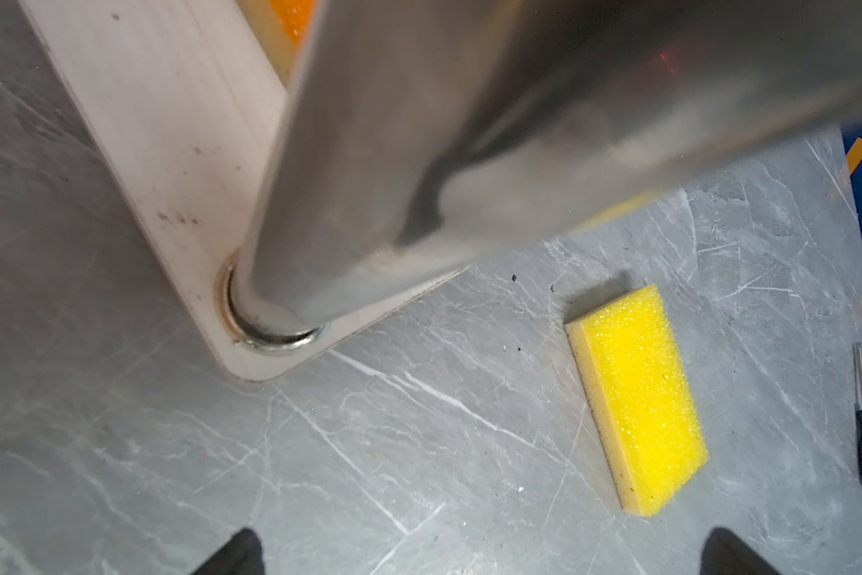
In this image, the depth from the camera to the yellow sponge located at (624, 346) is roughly 11.1 inches.
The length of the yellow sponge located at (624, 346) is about 4.7 inches.
